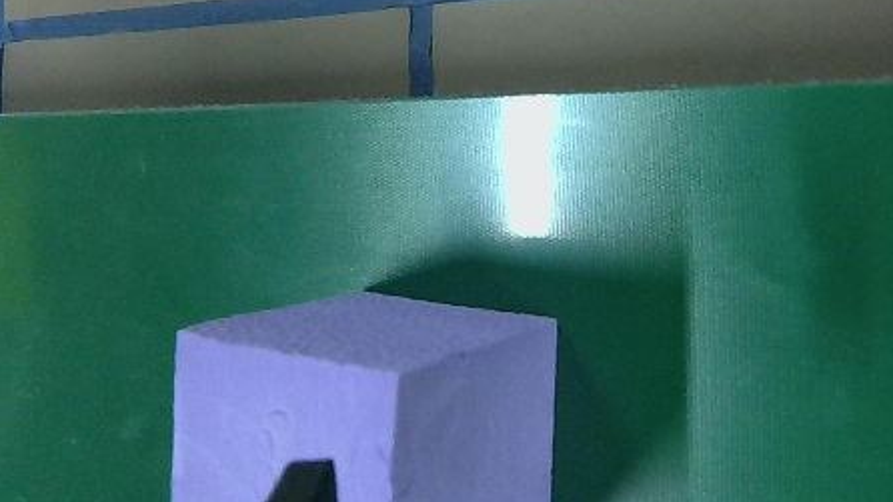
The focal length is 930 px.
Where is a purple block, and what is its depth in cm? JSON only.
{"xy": [429, 399], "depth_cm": 18.1}
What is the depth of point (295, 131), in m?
0.25
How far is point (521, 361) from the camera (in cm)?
20.5
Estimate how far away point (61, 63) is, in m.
0.41
